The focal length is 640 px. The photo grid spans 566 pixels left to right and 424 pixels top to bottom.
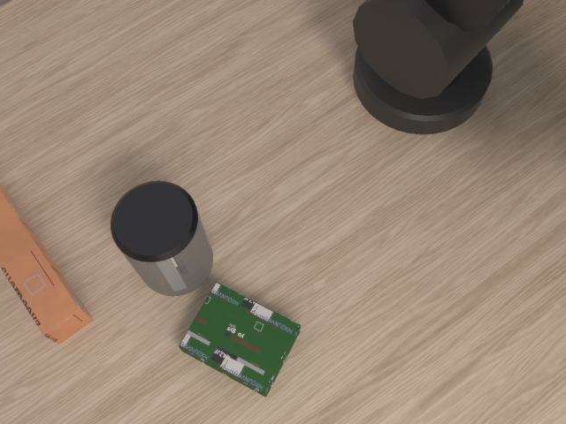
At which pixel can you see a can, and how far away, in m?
(163, 237), 0.524 m

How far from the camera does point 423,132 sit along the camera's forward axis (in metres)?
0.673

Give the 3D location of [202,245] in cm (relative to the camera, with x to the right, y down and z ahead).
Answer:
(-7.1, 2.9, 56.2)

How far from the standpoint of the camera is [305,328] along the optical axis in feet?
1.976

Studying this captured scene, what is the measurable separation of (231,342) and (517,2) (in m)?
0.410

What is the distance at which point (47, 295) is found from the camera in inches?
22.74

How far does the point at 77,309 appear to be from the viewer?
57.2 centimetres

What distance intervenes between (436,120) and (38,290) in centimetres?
41.9

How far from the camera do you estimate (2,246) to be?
59.8cm

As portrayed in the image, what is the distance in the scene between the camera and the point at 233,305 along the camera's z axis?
1.918ft

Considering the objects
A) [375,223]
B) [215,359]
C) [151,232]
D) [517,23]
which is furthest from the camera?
[517,23]

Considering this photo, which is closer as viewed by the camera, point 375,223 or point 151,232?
point 151,232

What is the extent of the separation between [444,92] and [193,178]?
0.901 ft

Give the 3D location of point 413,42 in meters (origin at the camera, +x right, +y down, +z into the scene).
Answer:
(0.115, -0.150, 0.568)

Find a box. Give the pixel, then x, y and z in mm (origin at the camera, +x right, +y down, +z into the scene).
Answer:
(240, 338), at (-38, 114, 572)

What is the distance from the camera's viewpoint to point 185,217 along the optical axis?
53.0cm

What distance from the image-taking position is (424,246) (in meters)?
0.632

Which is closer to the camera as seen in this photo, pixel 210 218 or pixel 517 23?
pixel 210 218

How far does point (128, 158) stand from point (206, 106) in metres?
0.103
